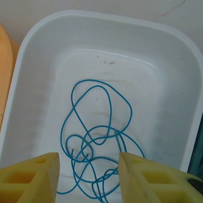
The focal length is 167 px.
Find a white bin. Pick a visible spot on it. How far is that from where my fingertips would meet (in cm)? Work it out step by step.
Where the fingertips would meet: at (89, 160), depth ~ 9.4 cm
White bin: at (189, 63), depth ~ 14.1 cm
Ahead = object depth - fingertip depth = 14.1 - 9.4 = 4.7 cm
Right of the fingertips ~ 8.6 cm
Down from the fingertips ~ -6.6 cm
Distance = sqrt(ahead**2 + right**2 + down**2) = sqrt(4.7**2 + 8.6**2 + (-6.6)**2) = 11.8 cm
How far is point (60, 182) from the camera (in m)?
0.210
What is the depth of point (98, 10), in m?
0.205
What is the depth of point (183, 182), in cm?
6.1
